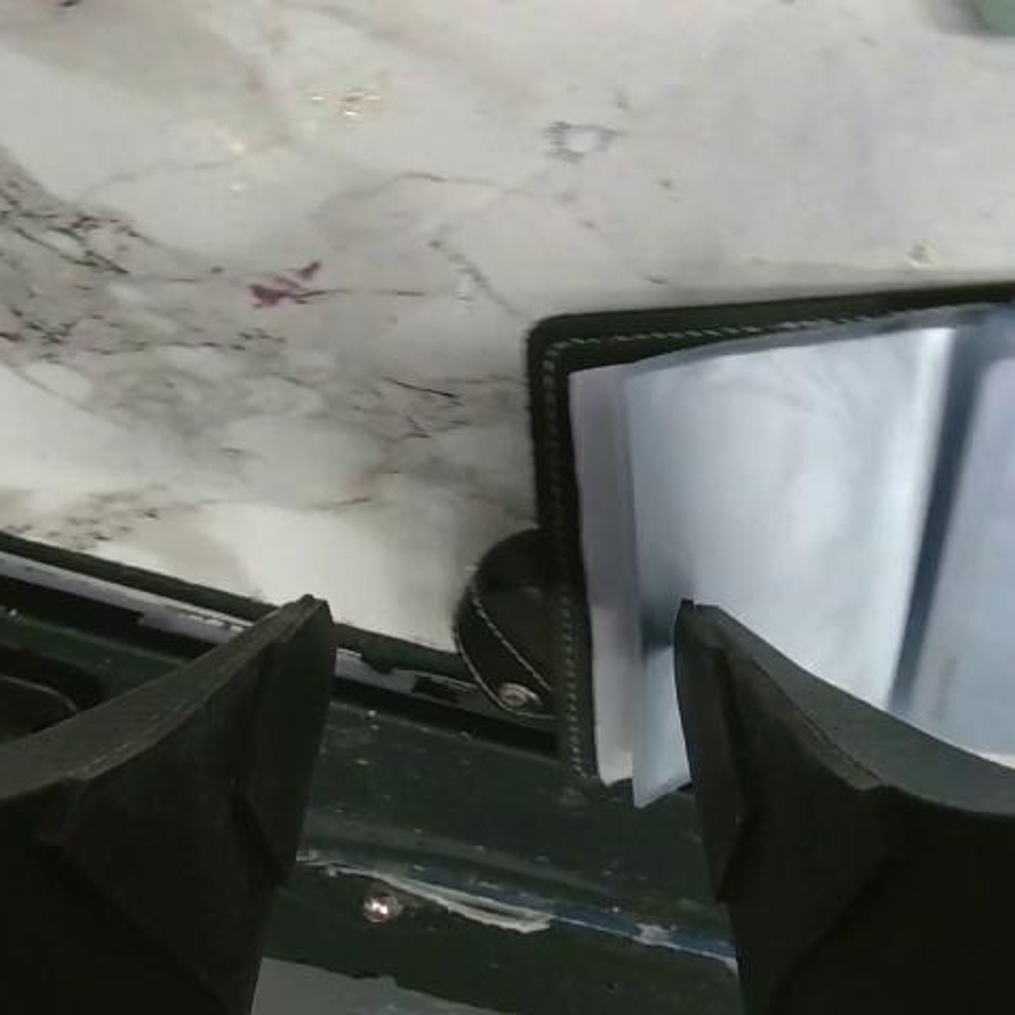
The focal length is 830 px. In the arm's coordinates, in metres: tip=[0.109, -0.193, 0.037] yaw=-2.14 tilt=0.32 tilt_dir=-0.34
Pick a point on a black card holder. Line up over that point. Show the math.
Black card holder: at (571, 343)
Going straight down, the gripper lands at: (510, 578)
Error right in the picture ≈ 0.011 m
Error up in the picture ≈ 0.048 m
Picture right, in the arm's axes = (cos(yaw), sin(yaw)) = (cos(-2.14), sin(-2.14)) = (-0.539, -0.842)
Picture up, in the arm's axes = (-sin(yaw), cos(yaw)) = (0.842, -0.539)
Move = error right * picture right + error up * picture up = 0.011 * (-0.539, -0.842) + 0.048 * (0.842, -0.539) = (0.034, -0.035) m
Goal = tip + move = (0.109, -0.193) + (0.034, -0.035) = (0.143, -0.228) m
Distance to move = sqrt(0.034^2 + (-0.035)^2) = 0.049 m
Already lined up (within 0.02 m)? 0.049 >= 0.02, so no
